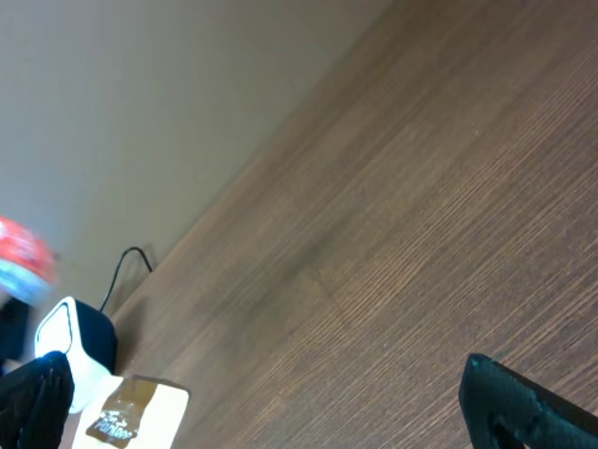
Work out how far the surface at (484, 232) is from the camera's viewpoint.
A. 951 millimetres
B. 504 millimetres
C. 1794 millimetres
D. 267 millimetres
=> D
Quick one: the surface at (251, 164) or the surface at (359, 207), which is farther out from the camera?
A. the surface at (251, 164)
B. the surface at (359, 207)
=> A
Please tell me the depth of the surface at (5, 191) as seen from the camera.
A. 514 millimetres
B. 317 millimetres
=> A
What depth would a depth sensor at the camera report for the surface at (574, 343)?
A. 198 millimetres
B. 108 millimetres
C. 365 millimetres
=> A
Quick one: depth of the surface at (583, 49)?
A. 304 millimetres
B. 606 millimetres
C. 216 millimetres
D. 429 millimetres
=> A
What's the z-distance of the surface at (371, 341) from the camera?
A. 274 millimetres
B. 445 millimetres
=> A
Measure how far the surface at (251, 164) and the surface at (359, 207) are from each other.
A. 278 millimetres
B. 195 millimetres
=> A
